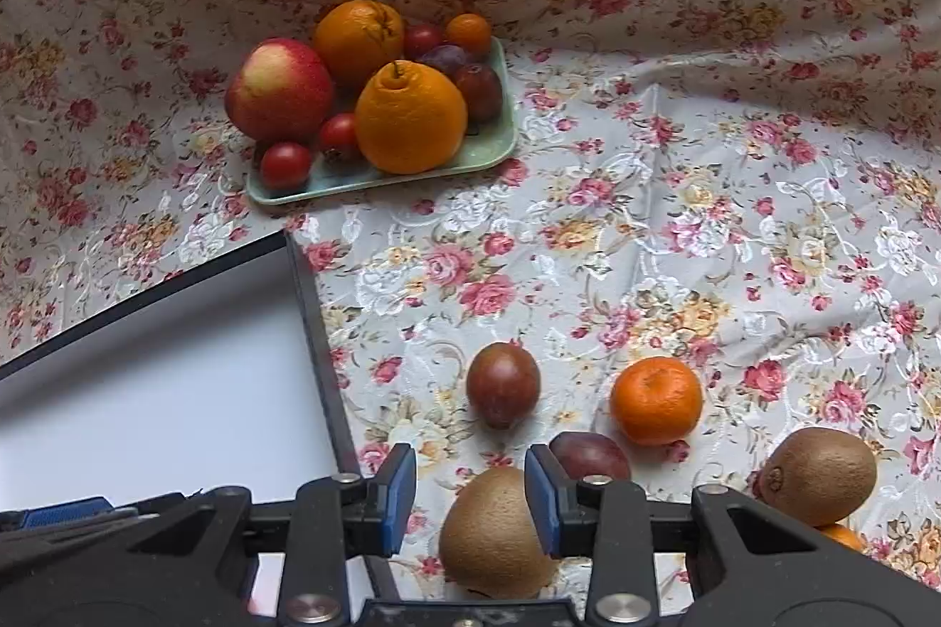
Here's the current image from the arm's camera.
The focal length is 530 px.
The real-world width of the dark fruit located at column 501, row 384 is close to 3.5 centimetres.
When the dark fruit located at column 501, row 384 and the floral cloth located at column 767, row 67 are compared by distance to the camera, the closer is the dark fruit.
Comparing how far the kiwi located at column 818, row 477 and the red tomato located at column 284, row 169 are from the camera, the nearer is the kiwi.
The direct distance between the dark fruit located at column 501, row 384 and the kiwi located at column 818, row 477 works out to 14.7 centimetres.
